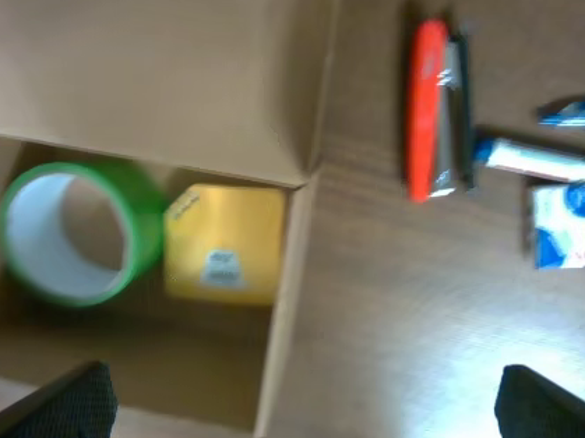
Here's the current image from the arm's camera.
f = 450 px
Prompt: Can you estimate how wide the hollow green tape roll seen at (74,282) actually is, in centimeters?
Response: approx. 9.6 cm

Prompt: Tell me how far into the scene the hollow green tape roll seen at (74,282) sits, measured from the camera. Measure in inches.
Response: approx. 11.8 in

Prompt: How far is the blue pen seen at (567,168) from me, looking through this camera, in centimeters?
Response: approx. 27.1 cm

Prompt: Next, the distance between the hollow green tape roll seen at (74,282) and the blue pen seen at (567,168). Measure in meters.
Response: approx. 0.320 m

